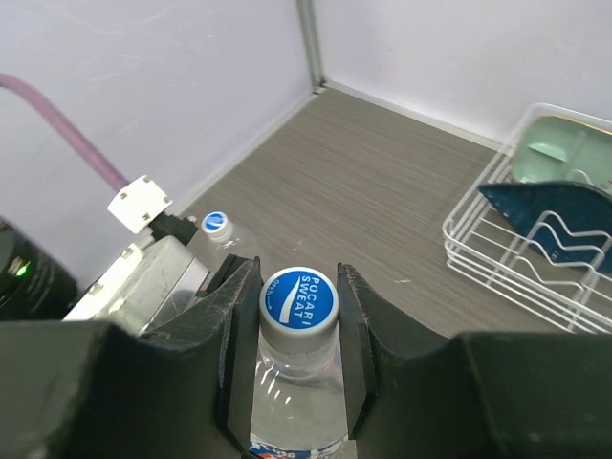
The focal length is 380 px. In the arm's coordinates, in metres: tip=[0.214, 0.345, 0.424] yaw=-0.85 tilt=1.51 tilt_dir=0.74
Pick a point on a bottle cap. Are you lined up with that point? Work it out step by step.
Bottle cap: pixel (298, 298)
Where the gripper would land, going straight down: (300, 274)
Error right in the image ≈ 0.002 m
Error up in the image ≈ -0.015 m
Image right, in the arm's axes = (cos(yaw), sin(yaw)) = (cos(-0.85), sin(-0.85)) = (0.660, -0.751)
Image up, in the arm's axes = (-sin(yaw), cos(yaw)) = (0.751, 0.660)
Move = error right * image right + error up * image up = 0.002 * (0.660, -0.751) + (-0.015) * (0.751, 0.660) = (-0.010, -0.011) m
Goal = tip + move = (0.214, 0.345) + (-0.010, -0.011) = (0.204, 0.334) m
Distance to move = sqrt((-0.010)^2 + (-0.011)^2) = 0.015 m
Lined up (within 0.02 m)? 0.015 < 0.02, so yes
